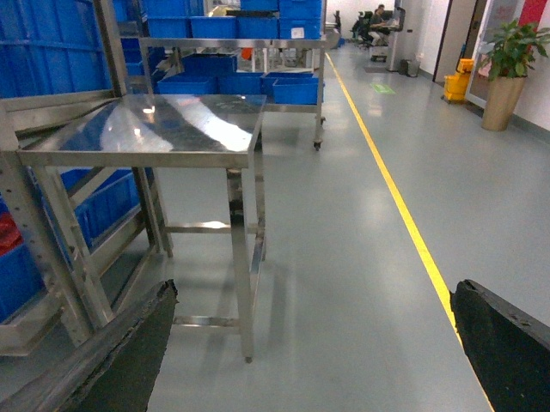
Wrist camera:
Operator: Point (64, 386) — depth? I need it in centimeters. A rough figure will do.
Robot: 6
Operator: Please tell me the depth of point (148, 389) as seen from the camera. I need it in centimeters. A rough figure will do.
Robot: 8
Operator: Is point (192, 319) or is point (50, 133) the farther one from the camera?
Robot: point (192, 319)
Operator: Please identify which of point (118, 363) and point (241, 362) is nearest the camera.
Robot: point (118, 363)
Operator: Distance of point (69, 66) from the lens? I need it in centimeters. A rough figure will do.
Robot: 112
